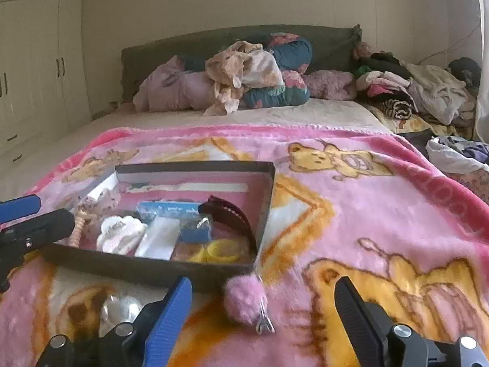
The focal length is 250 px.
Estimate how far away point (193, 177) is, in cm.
39.3
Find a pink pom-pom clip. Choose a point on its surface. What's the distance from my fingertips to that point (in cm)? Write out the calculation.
Where the fingertips would meet: at (265, 285), depth ≈ 12.9 cm
Pink pom-pom clip: at (245, 302), depth ≈ 17.1 cm
Forward = object depth − fingertip depth = 17.1 − 12.9 = 4.2 cm
Right of the fingertips ≈ -1.4 cm
Down from the fingertips ≈ 2.4 cm
Total distance = √(forward² + right² + down²) = √(4.2² + (-1.4)² + 2.4²) = 5.0 cm
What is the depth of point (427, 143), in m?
1.096
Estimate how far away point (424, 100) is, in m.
1.173
